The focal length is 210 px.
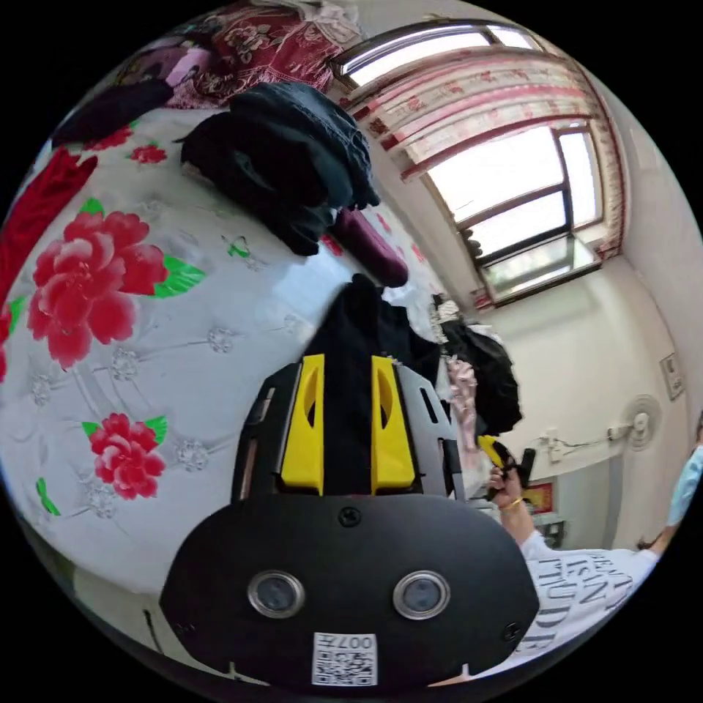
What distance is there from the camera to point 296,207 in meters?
0.373

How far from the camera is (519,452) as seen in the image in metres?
1.712

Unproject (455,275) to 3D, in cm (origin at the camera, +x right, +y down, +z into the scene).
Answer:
(125.5, -98.6, 223.0)

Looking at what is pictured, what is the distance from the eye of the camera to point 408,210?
65.40 inches

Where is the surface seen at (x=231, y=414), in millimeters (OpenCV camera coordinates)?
(-149, 71, 219)

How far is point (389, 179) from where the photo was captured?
1433mm

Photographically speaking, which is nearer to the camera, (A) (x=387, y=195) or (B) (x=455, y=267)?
(A) (x=387, y=195)

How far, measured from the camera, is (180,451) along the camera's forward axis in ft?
0.517

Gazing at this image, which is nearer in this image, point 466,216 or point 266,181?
point 266,181

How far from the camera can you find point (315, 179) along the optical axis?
0.317m

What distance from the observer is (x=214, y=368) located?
0.719 ft

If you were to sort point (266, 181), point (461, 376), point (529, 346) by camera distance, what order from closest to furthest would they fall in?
point (266, 181) < point (461, 376) < point (529, 346)

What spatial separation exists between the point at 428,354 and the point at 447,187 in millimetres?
2078

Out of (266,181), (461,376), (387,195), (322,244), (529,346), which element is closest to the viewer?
(266,181)

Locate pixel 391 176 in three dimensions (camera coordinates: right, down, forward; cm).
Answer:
(34.0, -161.0, 140.4)

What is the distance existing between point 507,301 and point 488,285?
325 mm

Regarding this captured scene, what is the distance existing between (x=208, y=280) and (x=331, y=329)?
0.725 feet

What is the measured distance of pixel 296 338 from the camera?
0.339 metres

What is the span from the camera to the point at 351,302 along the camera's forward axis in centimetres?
43.8

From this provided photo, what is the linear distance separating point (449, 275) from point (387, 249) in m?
1.976

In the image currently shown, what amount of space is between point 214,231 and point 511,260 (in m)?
3.085

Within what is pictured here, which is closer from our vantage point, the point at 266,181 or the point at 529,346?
the point at 266,181

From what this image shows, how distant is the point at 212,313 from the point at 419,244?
2145 millimetres
